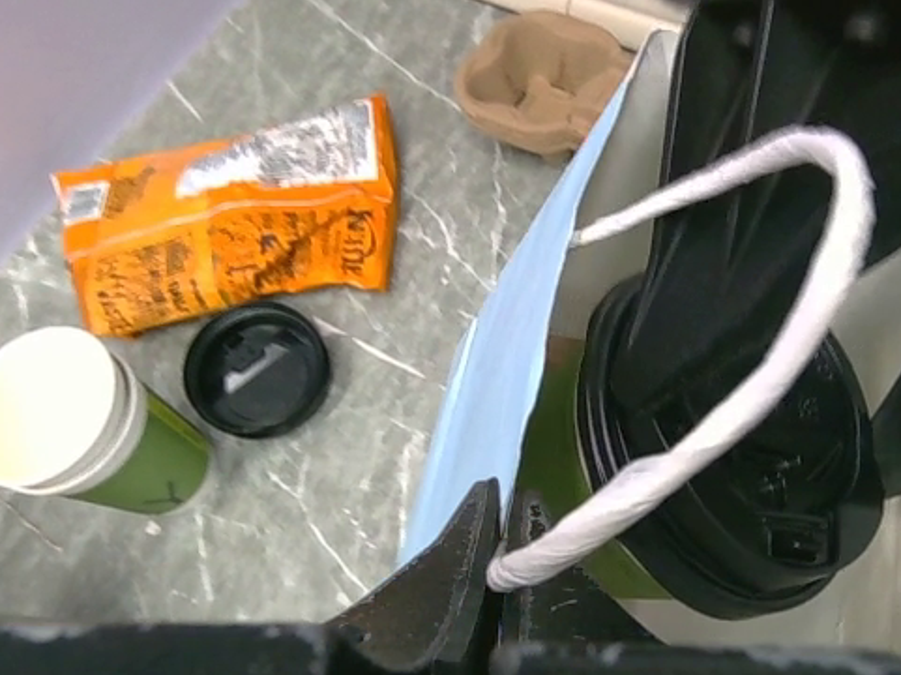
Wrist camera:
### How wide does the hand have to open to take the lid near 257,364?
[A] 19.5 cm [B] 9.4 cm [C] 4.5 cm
[B] 9.4 cm

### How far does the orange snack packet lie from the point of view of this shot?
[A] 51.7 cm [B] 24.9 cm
[A] 51.7 cm

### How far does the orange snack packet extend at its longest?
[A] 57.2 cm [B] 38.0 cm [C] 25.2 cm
[C] 25.2 cm

